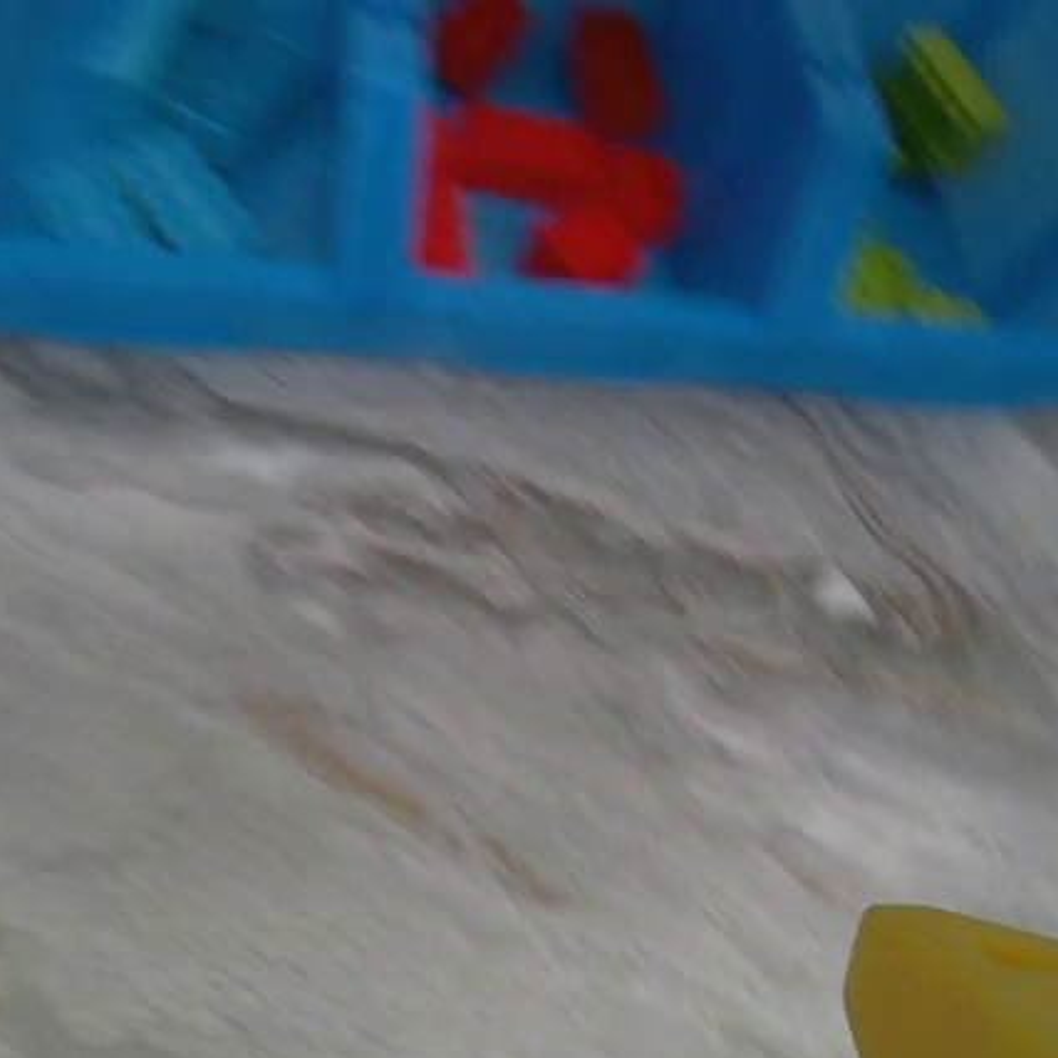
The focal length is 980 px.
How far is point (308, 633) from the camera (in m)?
0.332
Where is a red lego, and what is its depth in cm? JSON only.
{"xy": [620, 97], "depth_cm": 44.2}
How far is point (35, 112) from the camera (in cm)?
40.2
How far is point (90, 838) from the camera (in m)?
0.294
